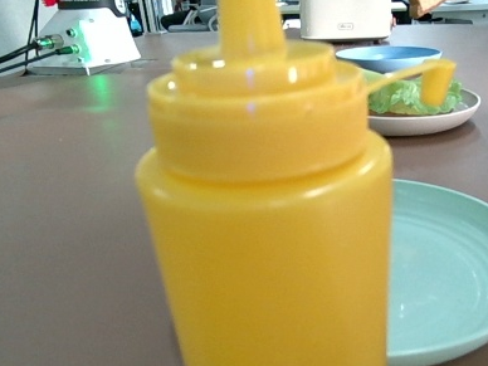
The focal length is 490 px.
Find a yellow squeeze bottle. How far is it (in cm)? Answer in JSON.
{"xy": [263, 180], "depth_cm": 7.3}
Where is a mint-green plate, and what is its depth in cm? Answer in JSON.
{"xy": [464, 262], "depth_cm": 29.4}
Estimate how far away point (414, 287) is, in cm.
27.7
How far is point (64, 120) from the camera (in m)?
0.65
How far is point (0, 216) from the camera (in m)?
0.39
